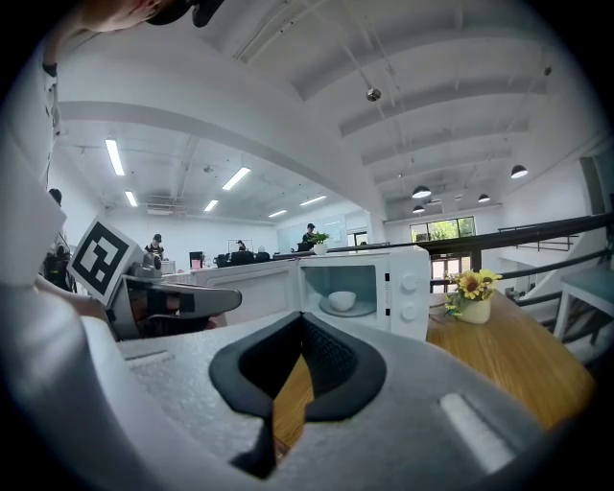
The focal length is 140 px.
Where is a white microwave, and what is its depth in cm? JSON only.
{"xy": [389, 282], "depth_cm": 36.3}
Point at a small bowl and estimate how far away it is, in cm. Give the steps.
Location: (342, 300)
Opposite edges: (330, 301), (354, 301)
Span in the image = 354 − 330 = 24 px
Physical span ≈ 8.7 cm
Distance = focal length × physical span ÷ span in the image = 140 × 8.7 ÷ 24 = 50.8 cm
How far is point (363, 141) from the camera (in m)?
3.07
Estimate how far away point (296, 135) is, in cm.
177.1
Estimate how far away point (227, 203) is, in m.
5.21
